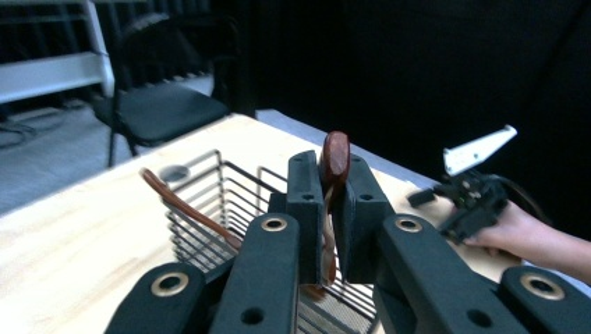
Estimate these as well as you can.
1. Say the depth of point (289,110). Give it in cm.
168.0 centimeters.
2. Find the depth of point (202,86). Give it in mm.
2303 millimeters.
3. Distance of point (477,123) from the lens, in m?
1.086 meters.
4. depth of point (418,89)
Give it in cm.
117.7 centimeters.
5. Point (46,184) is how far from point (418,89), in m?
1.617 meters.
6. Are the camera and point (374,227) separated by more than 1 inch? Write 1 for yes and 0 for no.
1
